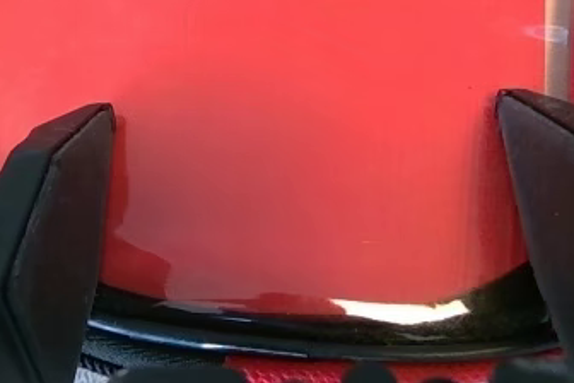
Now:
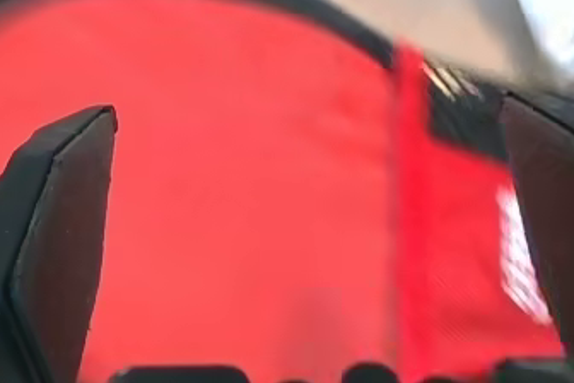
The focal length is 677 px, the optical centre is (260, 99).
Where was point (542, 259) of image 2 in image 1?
on the gripper
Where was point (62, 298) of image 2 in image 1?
on the gripper
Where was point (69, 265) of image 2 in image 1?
on the gripper
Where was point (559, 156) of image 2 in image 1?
on the gripper
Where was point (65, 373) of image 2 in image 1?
on the gripper
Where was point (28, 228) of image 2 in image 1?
on the gripper
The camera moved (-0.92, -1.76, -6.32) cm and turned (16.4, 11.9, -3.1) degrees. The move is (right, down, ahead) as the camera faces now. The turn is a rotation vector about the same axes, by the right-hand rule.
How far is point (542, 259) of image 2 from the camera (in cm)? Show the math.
Match in image 1: it moves with the camera, so can't triangulate
Depth by eye ≈ 9.6 cm
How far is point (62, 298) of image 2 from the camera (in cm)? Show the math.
Match in image 1: it moves with the camera, so can't triangulate
Depth by eye ≈ 8.6 cm
